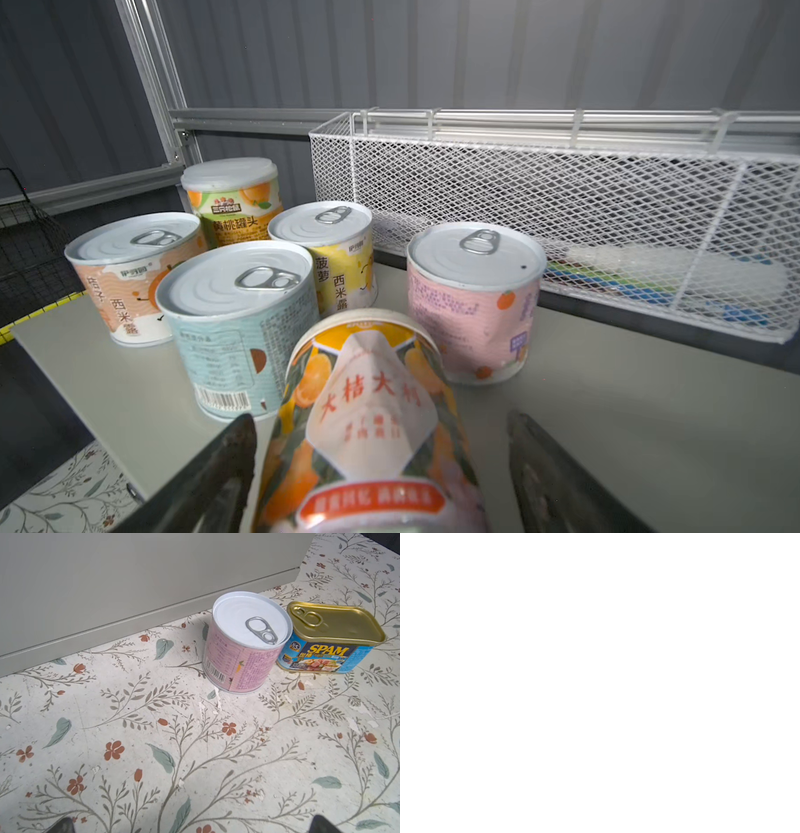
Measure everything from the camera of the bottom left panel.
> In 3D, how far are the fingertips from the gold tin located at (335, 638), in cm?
Estimated at 22.7 cm.
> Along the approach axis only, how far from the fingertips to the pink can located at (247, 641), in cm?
13.6 cm along the approach axis.
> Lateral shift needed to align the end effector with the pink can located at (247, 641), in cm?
My estimate is 5.0 cm right.
